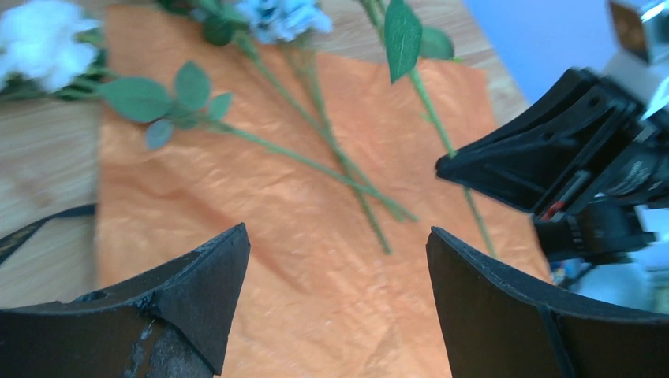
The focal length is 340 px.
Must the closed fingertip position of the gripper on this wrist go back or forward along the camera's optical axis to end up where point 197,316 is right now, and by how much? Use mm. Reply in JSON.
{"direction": "back", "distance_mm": 55}

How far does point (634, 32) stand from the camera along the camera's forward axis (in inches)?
8.26

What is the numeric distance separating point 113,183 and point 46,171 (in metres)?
0.05

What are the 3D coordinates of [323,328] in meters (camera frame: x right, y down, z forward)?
(-0.017, 0.136, 0.337)

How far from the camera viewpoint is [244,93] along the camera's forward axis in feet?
1.25

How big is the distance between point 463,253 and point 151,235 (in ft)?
0.82

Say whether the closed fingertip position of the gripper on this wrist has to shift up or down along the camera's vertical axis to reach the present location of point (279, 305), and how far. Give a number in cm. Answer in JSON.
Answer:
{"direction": "down", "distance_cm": 8.9}

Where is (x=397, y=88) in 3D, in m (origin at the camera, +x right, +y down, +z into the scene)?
(0.081, -0.150, 0.491)

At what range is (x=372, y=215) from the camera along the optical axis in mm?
414

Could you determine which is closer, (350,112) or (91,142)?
(91,142)

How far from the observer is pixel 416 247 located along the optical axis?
43.1 centimetres

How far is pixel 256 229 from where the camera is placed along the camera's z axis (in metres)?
0.34

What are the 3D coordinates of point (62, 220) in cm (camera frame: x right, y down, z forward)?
(-21.9, 2.3, 26.6)

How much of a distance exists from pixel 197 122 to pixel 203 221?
0.308ft

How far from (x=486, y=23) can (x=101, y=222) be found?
2.641 ft

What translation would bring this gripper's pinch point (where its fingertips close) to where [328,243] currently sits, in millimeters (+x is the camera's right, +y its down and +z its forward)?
(-12, 38, 221)

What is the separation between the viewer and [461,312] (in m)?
0.11

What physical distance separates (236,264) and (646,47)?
26.6 centimetres

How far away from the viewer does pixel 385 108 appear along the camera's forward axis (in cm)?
47.9

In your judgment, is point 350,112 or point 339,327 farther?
point 350,112

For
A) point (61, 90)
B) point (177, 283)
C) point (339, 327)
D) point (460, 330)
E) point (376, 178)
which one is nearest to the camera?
point (177, 283)

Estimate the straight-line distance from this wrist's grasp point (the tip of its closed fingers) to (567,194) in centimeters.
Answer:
19.6

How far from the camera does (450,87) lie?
0.51m

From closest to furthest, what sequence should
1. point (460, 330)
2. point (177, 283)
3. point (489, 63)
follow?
point (177, 283), point (460, 330), point (489, 63)

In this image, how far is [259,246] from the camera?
32.8cm

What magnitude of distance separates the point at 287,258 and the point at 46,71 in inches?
9.71

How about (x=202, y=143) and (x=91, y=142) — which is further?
(x=202, y=143)
